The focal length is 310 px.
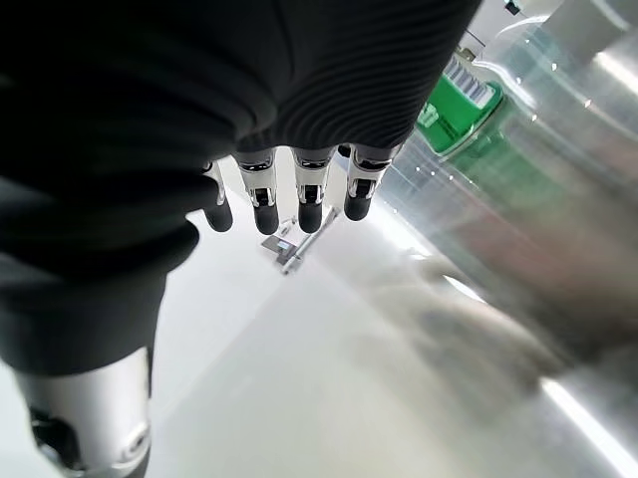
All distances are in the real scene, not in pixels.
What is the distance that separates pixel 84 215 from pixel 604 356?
0.925 ft

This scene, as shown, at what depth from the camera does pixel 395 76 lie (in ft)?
0.202

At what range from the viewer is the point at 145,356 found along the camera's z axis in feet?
0.203

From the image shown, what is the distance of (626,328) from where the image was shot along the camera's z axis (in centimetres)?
18.4

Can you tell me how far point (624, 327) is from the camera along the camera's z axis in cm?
18.4

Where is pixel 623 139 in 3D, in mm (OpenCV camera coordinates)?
(170, -61, 162)

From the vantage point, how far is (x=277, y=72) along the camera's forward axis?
0.051m

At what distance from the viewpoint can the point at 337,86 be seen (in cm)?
6.2

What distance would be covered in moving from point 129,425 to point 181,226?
0.041 metres

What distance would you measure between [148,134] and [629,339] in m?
0.266

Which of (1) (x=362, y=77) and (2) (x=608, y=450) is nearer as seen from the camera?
(1) (x=362, y=77)

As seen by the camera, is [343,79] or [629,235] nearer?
[343,79]

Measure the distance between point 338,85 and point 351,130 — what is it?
19mm

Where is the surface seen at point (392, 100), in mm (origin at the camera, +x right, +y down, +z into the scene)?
(20, -34, 69)

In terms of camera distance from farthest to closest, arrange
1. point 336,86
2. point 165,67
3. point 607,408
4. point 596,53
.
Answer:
point 607,408, point 596,53, point 336,86, point 165,67

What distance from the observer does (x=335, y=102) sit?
67 mm

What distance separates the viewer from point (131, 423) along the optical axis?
0.205ft

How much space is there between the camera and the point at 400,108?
0.239ft

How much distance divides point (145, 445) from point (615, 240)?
0.245 metres

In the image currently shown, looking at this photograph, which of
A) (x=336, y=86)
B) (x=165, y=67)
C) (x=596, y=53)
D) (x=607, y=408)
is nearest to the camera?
(x=165, y=67)

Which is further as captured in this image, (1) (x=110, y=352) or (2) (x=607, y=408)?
(2) (x=607, y=408)

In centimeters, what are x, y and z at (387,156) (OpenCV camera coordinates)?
(2.8, -3.3, 10.6)
